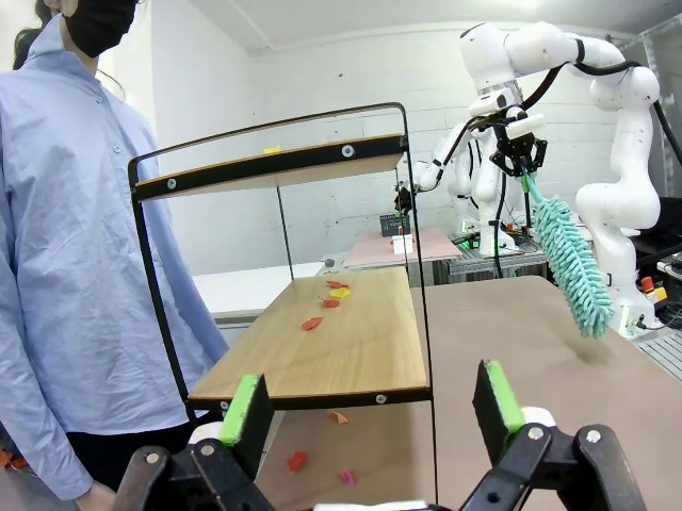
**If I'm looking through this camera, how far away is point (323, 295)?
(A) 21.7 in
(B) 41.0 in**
A

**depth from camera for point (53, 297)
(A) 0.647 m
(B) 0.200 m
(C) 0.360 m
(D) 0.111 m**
C

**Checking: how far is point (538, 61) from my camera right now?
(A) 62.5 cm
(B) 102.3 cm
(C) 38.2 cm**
A

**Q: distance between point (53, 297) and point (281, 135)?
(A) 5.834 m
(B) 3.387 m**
B

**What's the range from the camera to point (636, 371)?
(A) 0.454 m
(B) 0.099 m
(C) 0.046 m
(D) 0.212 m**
A

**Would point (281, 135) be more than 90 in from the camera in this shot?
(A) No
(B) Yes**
B

